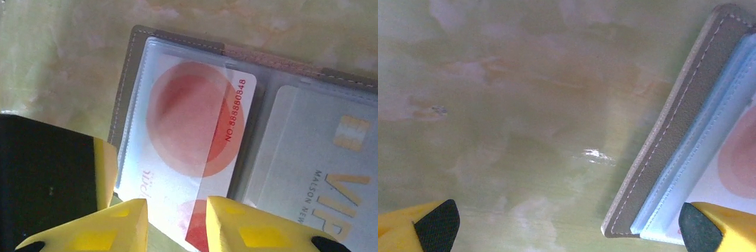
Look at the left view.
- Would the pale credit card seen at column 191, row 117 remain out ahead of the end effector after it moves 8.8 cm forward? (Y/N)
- N.
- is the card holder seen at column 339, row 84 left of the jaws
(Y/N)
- N.
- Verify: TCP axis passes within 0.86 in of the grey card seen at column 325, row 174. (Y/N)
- N.
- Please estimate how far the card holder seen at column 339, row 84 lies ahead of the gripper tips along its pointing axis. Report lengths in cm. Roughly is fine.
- Something like 2 cm.
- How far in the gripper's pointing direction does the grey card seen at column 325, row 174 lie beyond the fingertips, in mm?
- Close to 10 mm.
